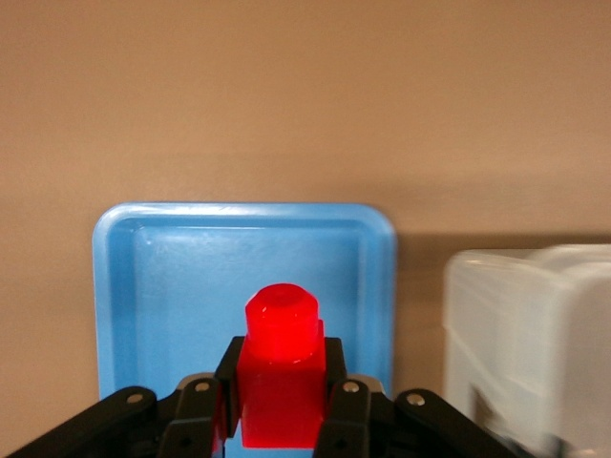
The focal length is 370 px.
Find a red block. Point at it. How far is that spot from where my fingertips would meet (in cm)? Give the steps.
Where the fingertips would meet: pixel (285, 372), depth ≈ 16.4 cm
Red block: pixel (281, 377), depth ≈ 12.8 cm
Forward = object depth - fingertip depth = 12.8 - 16.4 = -3.6 cm
Right of the fingertips ≈ 0.1 cm
Down from the fingertips ≈ -1.2 cm
Total distance = √(forward² + right² + down²) = √((-3.6)² + 0.1² + (-1.2)²) = 3.8 cm
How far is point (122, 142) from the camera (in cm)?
33.3
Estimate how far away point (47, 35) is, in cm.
32.3
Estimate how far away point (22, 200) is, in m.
0.338
